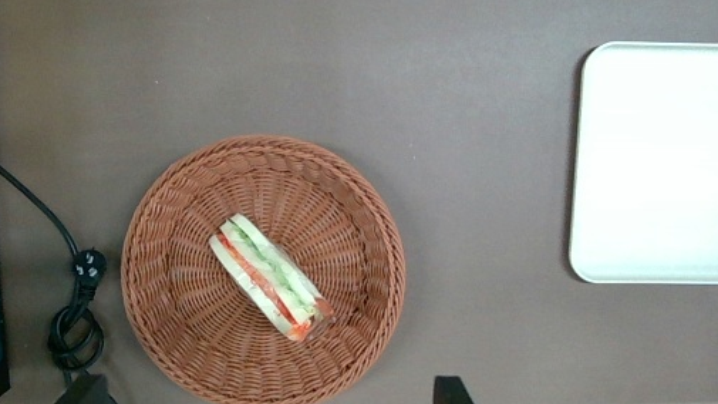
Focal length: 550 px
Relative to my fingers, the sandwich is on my left.
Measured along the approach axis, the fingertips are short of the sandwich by 35.9 centimeters.
